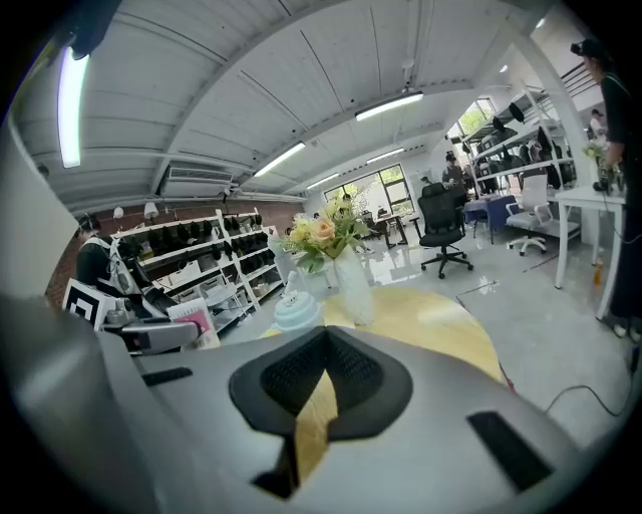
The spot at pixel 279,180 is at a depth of 13.5 feet.
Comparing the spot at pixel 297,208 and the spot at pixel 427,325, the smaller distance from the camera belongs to the spot at pixel 427,325.
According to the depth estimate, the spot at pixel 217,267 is 7.0 feet from the camera.
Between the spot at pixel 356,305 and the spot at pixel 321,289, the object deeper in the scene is the spot at pixel 321,289.
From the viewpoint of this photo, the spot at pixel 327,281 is 8.3 feet away.
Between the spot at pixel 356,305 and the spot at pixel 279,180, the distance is 15.2 feet.
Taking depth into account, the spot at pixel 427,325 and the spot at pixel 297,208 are 19.2 feet apart.
